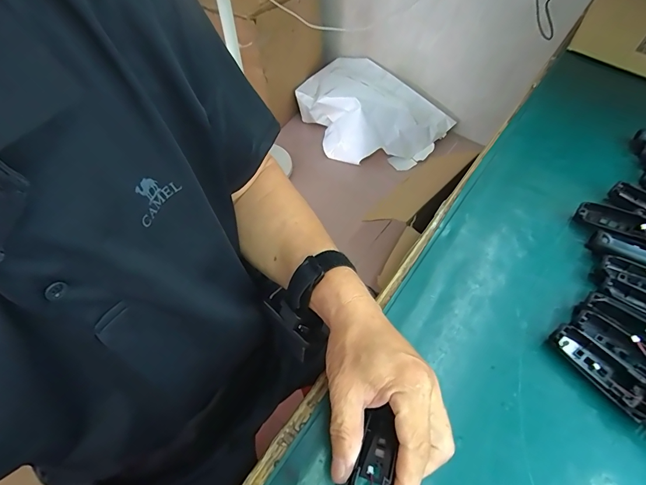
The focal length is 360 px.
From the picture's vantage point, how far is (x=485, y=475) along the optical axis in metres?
0.28

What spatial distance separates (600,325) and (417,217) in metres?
0.68

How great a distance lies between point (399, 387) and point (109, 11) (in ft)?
0.94

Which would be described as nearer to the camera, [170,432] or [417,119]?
[170,432]

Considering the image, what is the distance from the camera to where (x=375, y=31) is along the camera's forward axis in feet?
4.98

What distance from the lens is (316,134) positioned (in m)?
1.67

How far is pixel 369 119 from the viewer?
1.49 meters

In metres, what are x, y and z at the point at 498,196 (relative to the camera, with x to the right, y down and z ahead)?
(0.223, -0.059, 0.458)

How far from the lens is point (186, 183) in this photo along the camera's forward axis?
9.93 inches

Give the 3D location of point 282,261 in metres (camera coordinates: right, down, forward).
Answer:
(-0.040, 0.019, 0.355)

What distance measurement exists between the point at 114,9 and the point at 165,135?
68 millimetres

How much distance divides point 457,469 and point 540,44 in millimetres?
1284

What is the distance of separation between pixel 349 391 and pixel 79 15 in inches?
10.82

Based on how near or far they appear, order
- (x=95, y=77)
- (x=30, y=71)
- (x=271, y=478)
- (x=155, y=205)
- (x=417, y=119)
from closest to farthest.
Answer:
(x=30, y=71), (x=95, y=77), (x=155, y=205), (x=271, y=478), (x=417, y=119)

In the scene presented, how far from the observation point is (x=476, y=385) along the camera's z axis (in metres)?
0.32

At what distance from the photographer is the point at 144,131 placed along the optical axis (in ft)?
0.72

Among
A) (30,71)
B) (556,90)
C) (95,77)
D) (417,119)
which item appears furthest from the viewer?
(417,119)

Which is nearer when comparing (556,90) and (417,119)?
(556,90)

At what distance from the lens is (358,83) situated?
1550 mm

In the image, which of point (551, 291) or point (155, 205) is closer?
point (155, 205)

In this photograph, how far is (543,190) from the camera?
46.3cm

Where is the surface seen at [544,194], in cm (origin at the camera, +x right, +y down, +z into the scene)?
(28.2, -6.0, 45.9)

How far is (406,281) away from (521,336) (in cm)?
11.9
